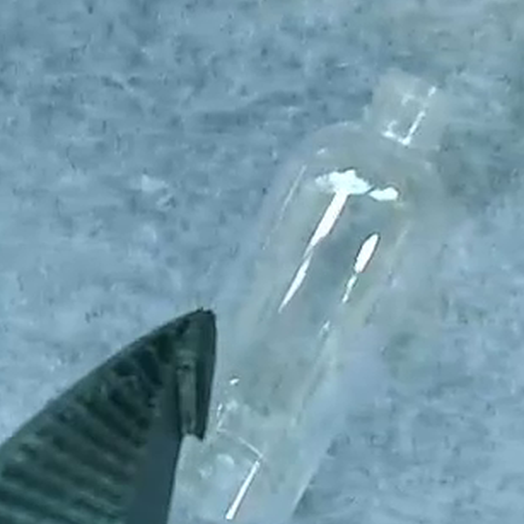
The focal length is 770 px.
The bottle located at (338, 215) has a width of 3.8 cm.
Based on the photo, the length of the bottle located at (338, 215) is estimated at 13.2 cm.
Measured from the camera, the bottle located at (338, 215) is 20.1 cm away.
